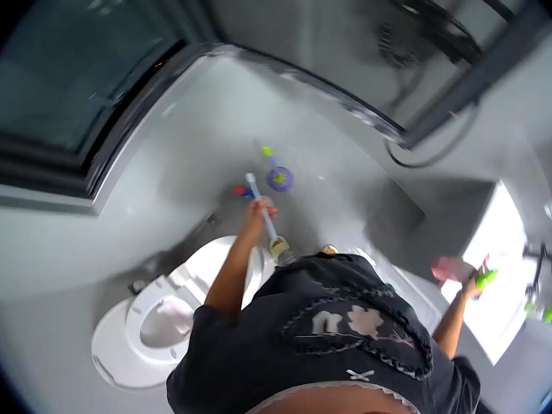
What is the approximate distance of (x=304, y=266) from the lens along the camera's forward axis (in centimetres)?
39.2

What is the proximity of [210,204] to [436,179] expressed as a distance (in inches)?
50.38

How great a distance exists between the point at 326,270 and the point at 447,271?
46.9 cm

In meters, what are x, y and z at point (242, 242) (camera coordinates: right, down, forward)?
(-0.074, 0.077, 0.460)

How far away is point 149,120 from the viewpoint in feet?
1.87

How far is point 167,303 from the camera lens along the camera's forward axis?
85.4 cm

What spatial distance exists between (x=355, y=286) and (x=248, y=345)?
204 mm

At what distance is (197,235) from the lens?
1.33 metres

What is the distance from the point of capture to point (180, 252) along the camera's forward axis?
1194 mm

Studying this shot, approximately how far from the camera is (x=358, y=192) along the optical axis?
1281mm

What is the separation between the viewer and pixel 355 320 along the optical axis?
0.771ft

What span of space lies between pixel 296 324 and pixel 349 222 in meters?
1.17

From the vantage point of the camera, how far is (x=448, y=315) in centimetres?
35.2

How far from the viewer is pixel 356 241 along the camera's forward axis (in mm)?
1316

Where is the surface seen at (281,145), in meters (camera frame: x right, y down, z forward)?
(0.036, -0.390, 1.318)

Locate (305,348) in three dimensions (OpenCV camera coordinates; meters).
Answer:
(0.028, 0.143, 0.178)

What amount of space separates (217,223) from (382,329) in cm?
135.6

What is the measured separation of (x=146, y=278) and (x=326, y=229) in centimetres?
114.6
